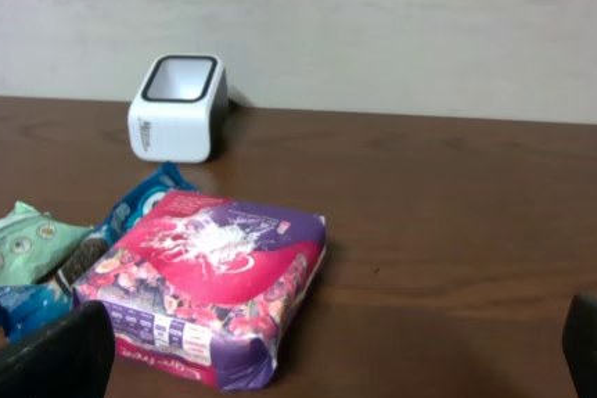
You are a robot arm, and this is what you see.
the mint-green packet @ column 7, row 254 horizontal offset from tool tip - Left by 23 centimeters
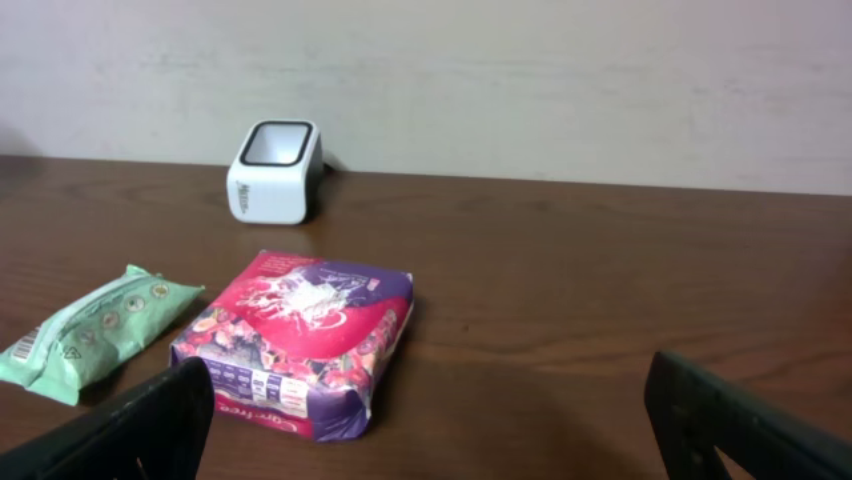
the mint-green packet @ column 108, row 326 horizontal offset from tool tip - Left by 23 centimeters
